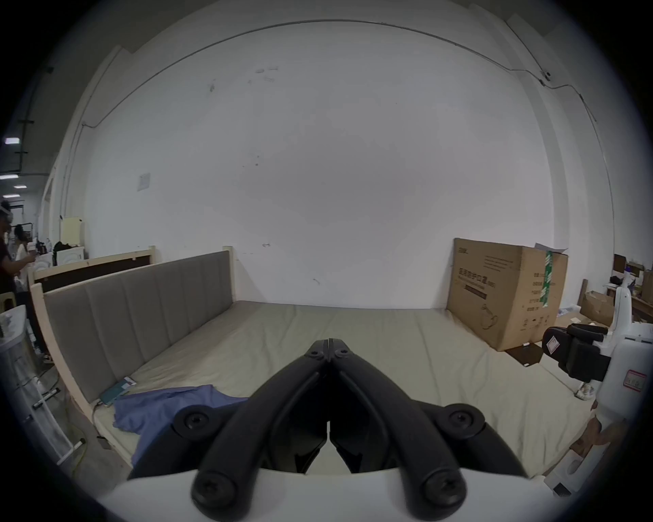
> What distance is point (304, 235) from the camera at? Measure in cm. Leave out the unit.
118.4
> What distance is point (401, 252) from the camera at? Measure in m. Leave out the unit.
1.168
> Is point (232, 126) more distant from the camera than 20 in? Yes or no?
Yes
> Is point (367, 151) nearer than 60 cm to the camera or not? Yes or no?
No
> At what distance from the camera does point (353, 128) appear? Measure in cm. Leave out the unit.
105.9
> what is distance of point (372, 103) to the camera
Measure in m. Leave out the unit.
1.017
